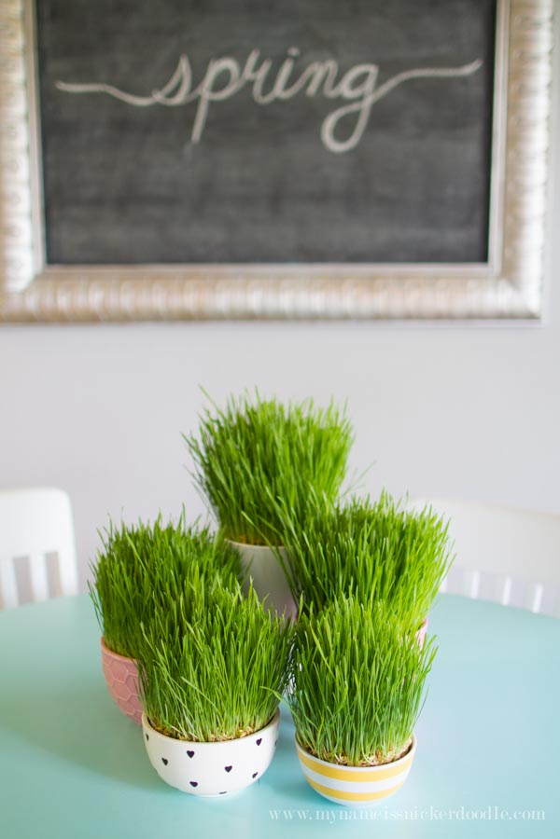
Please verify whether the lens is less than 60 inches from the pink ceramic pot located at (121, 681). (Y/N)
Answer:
Y.
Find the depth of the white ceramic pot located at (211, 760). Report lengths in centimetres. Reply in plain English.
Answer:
Measured from the camera, the white ceramic pot located at (211, 760) is 95.9 centimetres away.
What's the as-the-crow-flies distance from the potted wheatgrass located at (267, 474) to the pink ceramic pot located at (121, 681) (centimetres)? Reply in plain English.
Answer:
A string stretched from the potted wheatgrass located at (267, 474) to the pink ceramic pot located at (121, 681) would measure 25.7 centimetres.
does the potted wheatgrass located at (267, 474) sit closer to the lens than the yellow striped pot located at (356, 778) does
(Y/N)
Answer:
N.
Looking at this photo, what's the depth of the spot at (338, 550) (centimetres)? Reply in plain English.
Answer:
The spot at (338, 550) sits 104.9 centimetres from the camera.
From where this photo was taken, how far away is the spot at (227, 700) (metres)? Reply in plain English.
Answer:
Measured from the camera, the spot at (227, 700) is 0.943 metres away.
